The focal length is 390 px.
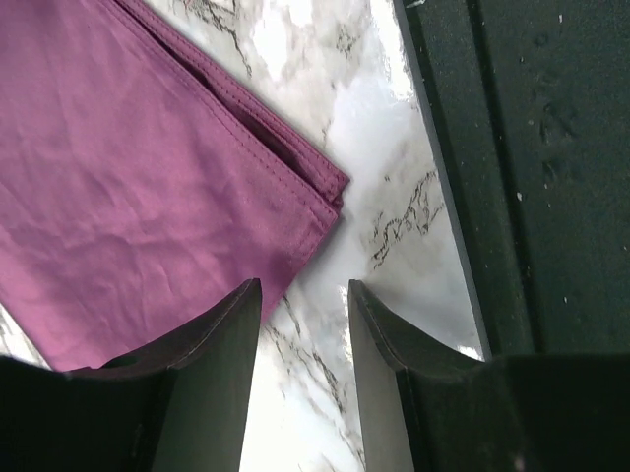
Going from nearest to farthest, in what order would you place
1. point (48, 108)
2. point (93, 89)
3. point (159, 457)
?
1. point (159, 457)
2. point (93, 89)
3. point (48, 108)

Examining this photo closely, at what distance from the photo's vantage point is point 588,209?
0.113m

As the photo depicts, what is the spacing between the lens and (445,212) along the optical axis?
133 millimetres

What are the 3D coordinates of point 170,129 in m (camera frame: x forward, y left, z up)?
(0.177, 0.068, 0.051)

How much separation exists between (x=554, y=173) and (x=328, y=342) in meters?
0.107

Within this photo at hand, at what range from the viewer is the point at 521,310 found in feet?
0.422

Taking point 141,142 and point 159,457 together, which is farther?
point 141,142

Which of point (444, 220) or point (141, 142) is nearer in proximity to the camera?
point (444, 220)

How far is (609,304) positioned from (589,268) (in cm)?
1.2

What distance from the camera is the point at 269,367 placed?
0.188 metres

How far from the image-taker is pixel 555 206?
0.117m

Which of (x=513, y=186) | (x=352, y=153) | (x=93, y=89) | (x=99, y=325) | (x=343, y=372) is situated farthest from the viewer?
(x=99, y=325)

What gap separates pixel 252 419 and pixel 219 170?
0.130 m

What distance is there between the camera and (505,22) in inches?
4.40

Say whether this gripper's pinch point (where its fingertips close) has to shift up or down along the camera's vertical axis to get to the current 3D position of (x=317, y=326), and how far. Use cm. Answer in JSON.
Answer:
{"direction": "down", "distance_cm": 1.9}

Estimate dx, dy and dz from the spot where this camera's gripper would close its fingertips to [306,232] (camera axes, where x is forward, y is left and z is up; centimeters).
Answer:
(0.3, -0.2, 2.2)

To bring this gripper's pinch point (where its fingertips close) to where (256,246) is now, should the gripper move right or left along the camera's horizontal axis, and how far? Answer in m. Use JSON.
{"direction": "left", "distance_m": 0.020}

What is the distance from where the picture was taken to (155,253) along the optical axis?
0.203m

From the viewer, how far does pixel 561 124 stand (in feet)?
0.366

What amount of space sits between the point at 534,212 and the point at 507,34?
5.4 cm

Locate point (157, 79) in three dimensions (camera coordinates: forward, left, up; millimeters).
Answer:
(173, 73, 73)

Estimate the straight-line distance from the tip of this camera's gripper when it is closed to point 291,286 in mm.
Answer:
21

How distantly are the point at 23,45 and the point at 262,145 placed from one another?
0.170 metres

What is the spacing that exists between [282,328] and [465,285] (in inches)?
3.32

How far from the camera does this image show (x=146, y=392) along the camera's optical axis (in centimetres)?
5.2

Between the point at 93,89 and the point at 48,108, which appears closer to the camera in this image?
the point at 93,89

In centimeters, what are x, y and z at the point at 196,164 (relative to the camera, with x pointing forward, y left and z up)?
(17.5, 5.5, 3.5)
